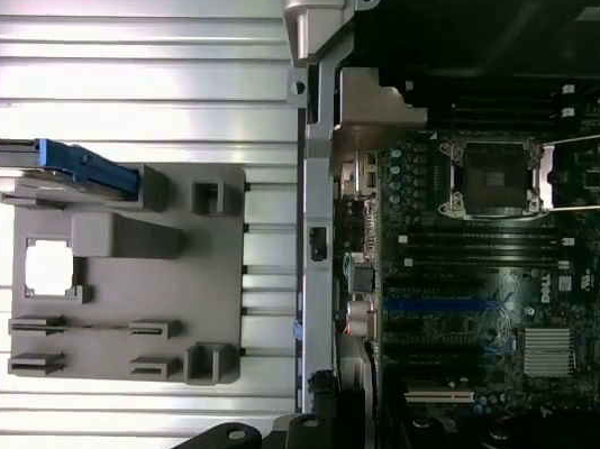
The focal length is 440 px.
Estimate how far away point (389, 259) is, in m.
0.405
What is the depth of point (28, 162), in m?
0.269
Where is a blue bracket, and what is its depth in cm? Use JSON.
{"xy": [72, 161], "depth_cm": 28.1}
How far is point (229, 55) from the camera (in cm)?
42.4
